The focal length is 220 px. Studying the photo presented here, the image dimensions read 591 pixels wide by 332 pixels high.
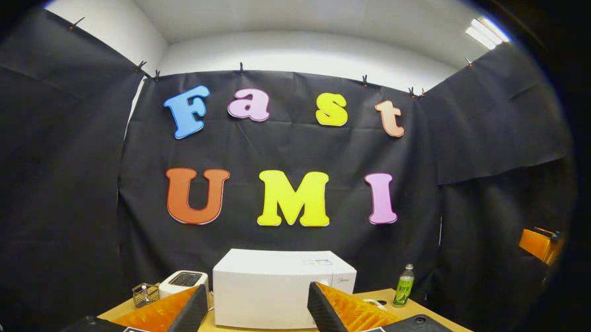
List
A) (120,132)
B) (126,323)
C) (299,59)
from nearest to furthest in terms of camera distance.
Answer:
1. (126,323)
2. (120,132)
3. (299,59)

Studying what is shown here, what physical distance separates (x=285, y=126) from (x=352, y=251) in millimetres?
758

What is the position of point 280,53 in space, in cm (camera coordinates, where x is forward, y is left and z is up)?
(148.5, 7.6, 104.5)

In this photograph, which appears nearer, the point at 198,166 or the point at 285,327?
the point at 285,327

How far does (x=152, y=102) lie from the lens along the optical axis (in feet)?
3.074

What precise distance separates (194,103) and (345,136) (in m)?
0.822

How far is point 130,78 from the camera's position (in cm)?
80.1

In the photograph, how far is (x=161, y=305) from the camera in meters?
0.080

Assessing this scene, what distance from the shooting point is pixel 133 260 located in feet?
2.324

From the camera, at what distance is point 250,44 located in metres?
1.500

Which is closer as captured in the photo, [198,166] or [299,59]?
[198,166]

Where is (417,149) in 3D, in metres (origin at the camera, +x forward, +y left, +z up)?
(1.111, -0.728, 0.136)

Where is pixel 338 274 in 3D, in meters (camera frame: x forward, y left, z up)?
(0.466, -0.120, -0.305)

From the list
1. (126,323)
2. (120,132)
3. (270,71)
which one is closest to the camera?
(126,323)

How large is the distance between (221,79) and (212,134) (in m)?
0.418

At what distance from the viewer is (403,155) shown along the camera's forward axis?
107.2 cm

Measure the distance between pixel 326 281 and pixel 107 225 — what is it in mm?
956

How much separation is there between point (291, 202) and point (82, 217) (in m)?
0.957

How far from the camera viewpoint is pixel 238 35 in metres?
1.538

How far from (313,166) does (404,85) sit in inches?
44.43

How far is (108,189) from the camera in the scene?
26.96 inches

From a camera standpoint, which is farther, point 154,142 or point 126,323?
point 154,142

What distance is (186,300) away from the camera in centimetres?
9.3
